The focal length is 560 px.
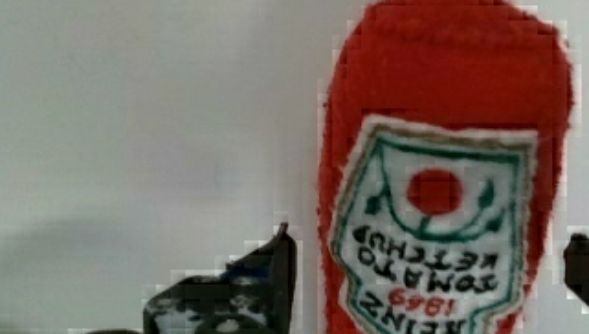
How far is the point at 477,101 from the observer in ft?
0.443

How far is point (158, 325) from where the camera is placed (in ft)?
0.355

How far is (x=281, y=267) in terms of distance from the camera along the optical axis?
0.442 feet

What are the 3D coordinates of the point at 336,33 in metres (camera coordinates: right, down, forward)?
(0.013, -0.042, 0.177)

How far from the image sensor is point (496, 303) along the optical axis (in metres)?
0.150

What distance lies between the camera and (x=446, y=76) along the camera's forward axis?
13.5cm

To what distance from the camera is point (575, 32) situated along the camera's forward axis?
6.83 inches

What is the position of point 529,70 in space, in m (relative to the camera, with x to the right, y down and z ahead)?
(0.057, -0.023, 0.134)

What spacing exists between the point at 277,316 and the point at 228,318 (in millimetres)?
17

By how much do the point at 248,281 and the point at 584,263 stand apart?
0.091 meters

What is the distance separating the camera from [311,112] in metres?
0.179

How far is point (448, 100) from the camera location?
0.136 meters

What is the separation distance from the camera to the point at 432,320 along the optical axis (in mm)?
152

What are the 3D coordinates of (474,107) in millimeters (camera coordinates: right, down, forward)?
(44, -14, 135)
